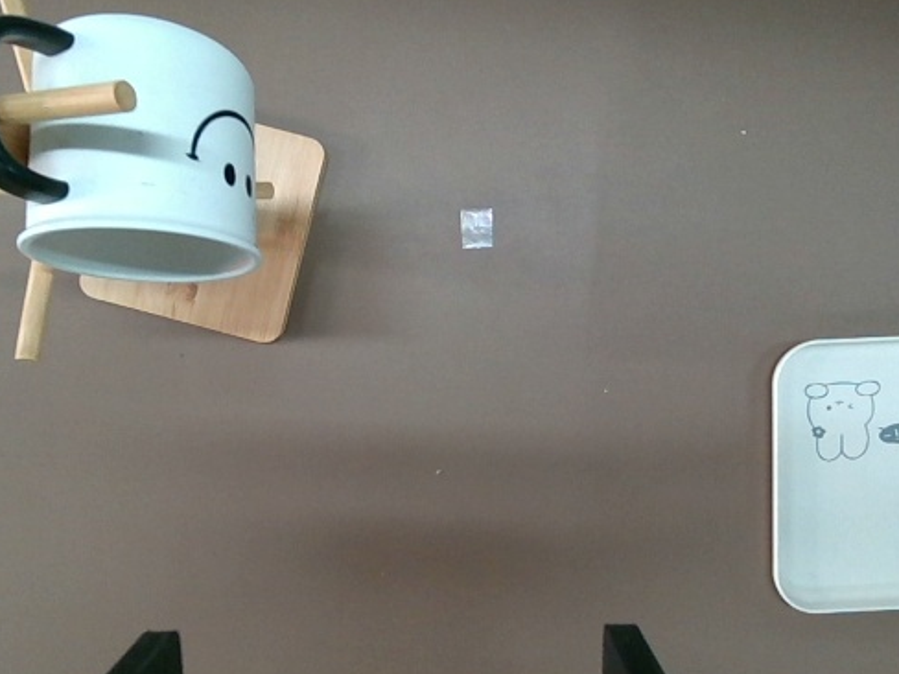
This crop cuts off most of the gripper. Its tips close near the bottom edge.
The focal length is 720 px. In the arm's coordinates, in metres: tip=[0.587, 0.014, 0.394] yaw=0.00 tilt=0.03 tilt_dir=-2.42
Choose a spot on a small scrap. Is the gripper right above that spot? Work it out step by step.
Small scrap: pixel (478, 227)
Where the gripper would land: (439, 400)
Offset right in the image ≈ 0.032 m
Offset up in the image ≈ 0.134 m
Image right, in the arm's axes = (cos(yaw), sin(yaw)) = (cos(0.00), sin(0.00)) = (1.000, 0.000)
Image up, in the arm's axes = (-sin(yaw), cos(yaw)) = (0.000, 1.000)
Move = offset right × image right + offset up × image up = 0.032 × (1.000, 0.000) + 0.134 × (0.000, 1.000) = (0.032, 0.134) m
New position = tip + move = (0.587, 0.014) + (0.032, 0.134) = (0.619, 0.148) m
Length of the move = √(0.032² + 0.134²) = 0.138 m
Lined up (within 0.02 m)? 0.138 ≥ 0.02, so no
